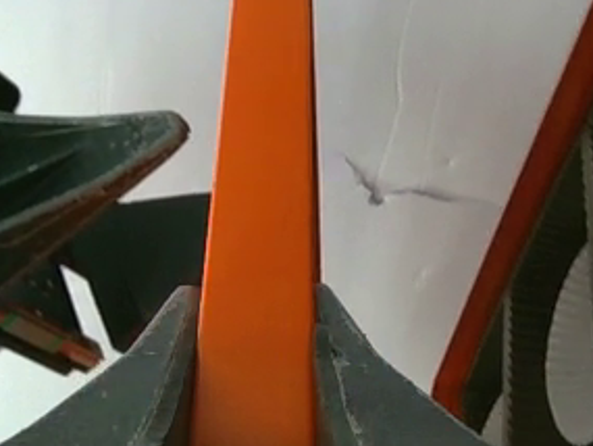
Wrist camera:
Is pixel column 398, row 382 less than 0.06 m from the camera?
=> nope
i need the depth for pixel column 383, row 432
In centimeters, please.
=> Pixel column 383, row 432 sits about 8.3 cm away.
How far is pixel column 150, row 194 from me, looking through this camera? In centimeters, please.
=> I'd say 51.4 cm.
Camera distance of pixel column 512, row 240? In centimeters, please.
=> Estimated at 35.1 cm.
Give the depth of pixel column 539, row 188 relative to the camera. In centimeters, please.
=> It's 32.5 cm away.
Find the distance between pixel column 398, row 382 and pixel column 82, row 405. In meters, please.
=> About 0.037 m.
